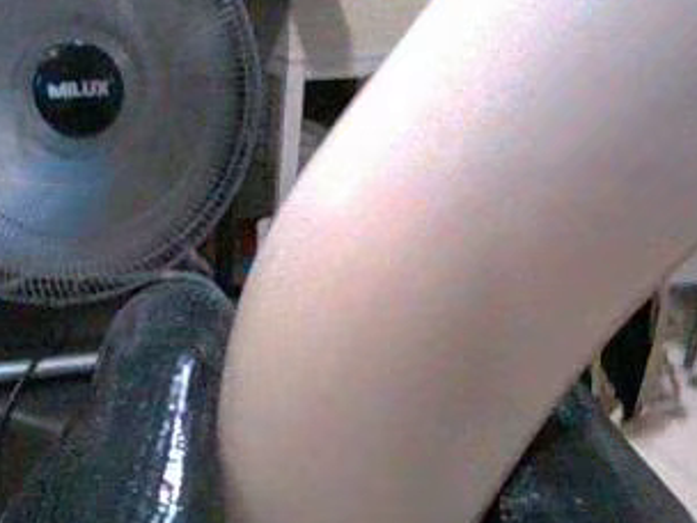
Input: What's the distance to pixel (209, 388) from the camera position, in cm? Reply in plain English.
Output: In camera coordinates, pixel (209, 388) has a depth of 6.9cm.
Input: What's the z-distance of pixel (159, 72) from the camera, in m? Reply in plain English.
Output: The distance between the lens and pixel (159, 72) is 0.882m.
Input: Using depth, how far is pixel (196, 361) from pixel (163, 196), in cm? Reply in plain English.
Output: A string stretched from pixel (196, 361) to pixel (163, 196) would measure 87.0cm.
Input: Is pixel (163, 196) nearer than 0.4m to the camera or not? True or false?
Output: False
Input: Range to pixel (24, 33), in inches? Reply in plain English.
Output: The depth of pixel (24, 33) is 32.3in.
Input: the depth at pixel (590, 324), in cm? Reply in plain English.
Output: Looking through the camera, pixel (590, 324) is about 6.4cm away.
